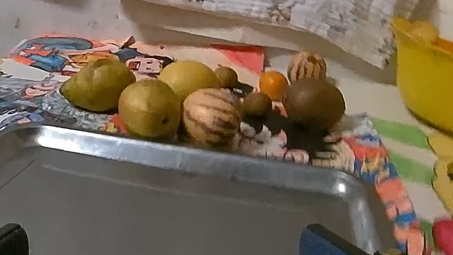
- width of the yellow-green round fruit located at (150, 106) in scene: 0.052 m.
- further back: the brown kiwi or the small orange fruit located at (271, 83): The small orange fruit.
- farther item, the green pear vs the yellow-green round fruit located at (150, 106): The green pear.
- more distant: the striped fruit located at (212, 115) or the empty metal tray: The striped fruit.
